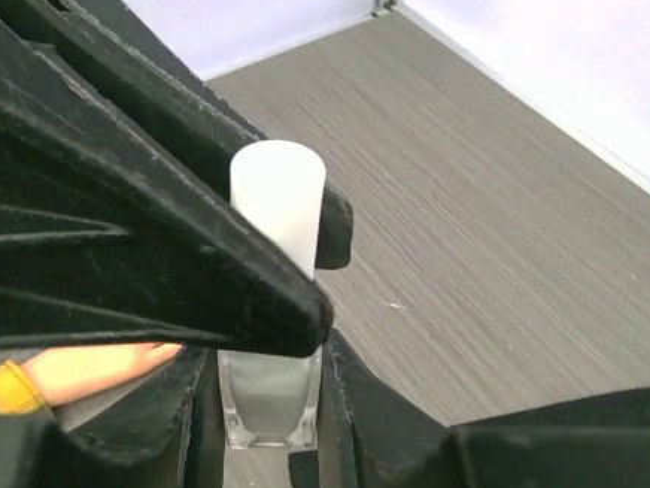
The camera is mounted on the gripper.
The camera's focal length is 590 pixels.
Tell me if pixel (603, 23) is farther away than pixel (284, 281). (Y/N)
Y
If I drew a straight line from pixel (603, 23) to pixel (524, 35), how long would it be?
Roughly 114 mm.
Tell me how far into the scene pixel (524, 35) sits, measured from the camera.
The camera is 775 mm from pixel (524, 35).
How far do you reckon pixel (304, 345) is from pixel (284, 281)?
Roughly 15 mm.
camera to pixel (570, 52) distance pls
727 mm.
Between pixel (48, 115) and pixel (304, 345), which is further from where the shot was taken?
I'd go with pixel (304, 345).
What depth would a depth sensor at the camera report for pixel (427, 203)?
654 mm or so.
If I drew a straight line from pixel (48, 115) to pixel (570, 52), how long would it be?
It's about 758 mm.
